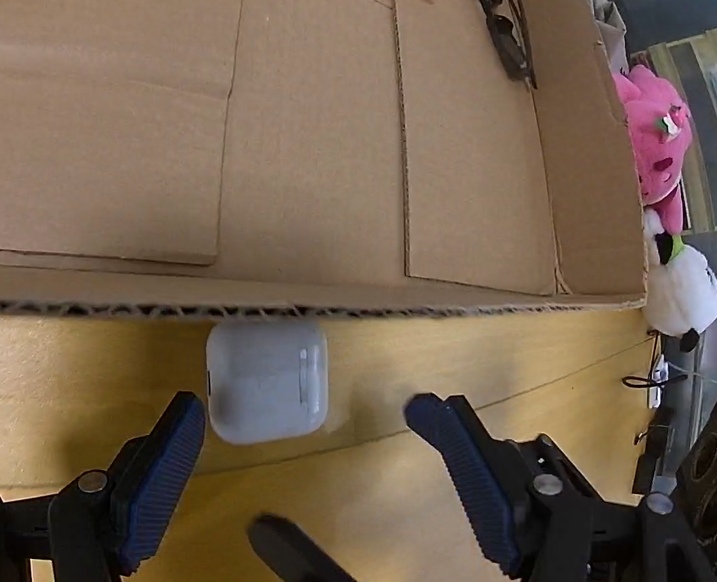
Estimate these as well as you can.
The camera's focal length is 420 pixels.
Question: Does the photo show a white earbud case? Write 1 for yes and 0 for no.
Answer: 1

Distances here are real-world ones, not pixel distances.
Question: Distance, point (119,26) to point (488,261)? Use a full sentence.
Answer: Taking depth into account, point (119,26) and point (488,261) are 22.1 cm apart.

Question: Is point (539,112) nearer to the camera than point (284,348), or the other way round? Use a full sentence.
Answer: Between point (284,348) and point (539,112), the one that comes first in depth is point (284,348).

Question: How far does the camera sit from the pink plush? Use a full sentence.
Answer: The range from the camera to the pink plush is 38.9 cm.

